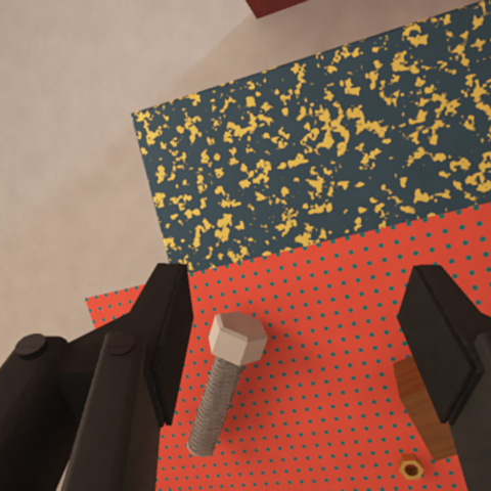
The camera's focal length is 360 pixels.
- Camera distance of the bolt at (233,347) (centimeters)? No need to be exact. Return JSON.
- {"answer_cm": 21}
- Relative to the hand, does the nut at (409,472) fall on the left or right? Return JSON.
- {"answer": "right"}
- For alignment with the bolt at (233,347), would you move the gripper left or right? Return JSON.
- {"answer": "left"}
- What forward advance puts the fingertips level with the nut at (409,472) (centimeters)? No need to be exact. Return JSON.
- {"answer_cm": 4}
